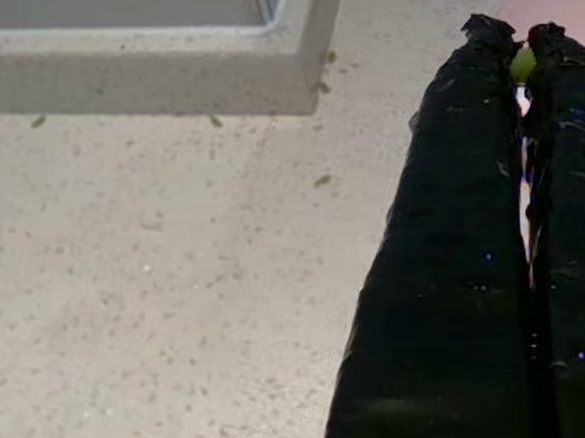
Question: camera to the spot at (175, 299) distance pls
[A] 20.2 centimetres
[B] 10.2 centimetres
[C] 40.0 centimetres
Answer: C

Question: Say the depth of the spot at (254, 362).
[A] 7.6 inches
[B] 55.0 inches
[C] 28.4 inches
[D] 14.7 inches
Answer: D

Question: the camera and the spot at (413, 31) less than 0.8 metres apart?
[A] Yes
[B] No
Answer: A

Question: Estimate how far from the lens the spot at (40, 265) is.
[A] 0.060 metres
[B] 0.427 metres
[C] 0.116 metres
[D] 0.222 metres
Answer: B

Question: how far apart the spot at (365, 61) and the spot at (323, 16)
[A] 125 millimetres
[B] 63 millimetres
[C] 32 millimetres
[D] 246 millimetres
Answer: C

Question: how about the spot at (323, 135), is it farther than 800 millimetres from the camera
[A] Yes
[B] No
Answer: B

